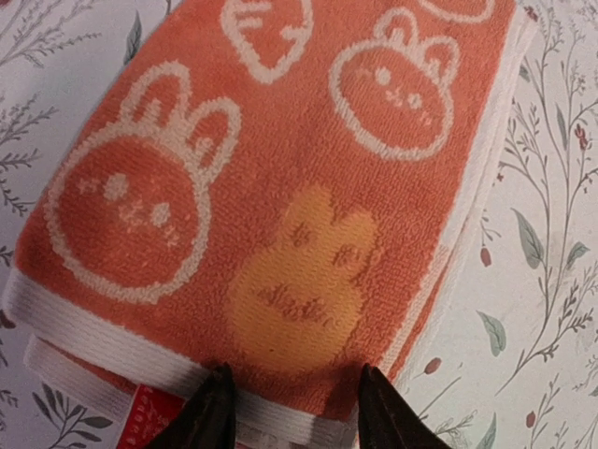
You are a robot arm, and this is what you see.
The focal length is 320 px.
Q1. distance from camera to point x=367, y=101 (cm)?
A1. About 10.4cm.

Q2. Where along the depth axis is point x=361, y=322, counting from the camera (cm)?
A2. About 9.6cm.

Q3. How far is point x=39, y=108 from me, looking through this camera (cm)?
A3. About 9.8cm.

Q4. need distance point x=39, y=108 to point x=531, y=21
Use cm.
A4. About 27.4cm.

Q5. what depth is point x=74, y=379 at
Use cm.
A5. About 8.6cm.

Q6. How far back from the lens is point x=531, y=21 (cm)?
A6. About 13.8cm.

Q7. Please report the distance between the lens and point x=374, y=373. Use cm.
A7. About 8.4cm.

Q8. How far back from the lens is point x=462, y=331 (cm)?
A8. About 11.2cm.

